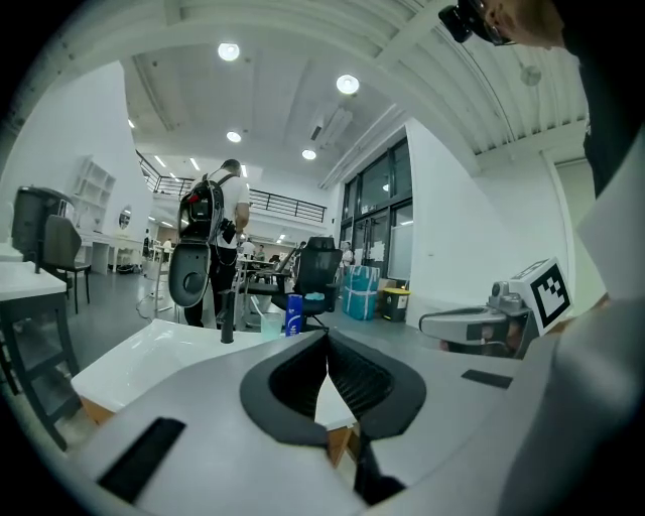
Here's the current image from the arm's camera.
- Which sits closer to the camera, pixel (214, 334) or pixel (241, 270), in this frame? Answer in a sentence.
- From the camera's viewpoint, the closer of pixel (214, 334) and pixel (241, 270) is pixel (214, 334).
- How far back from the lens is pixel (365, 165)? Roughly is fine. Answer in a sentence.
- From the lens, pixel (365, 165) is about 4.5 m away.
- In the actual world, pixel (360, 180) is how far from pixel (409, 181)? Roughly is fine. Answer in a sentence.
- Going straight from pixel (360, 180) to pixel (409, 181) covers 2.1 m.
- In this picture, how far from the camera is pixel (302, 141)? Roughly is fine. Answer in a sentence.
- The scene depth at pixel (302, 141) is 4.5 m.
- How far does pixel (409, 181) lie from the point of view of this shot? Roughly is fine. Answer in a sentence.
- From the viewpoint of this photo, pixel (409, 181) is 3.1 m away.
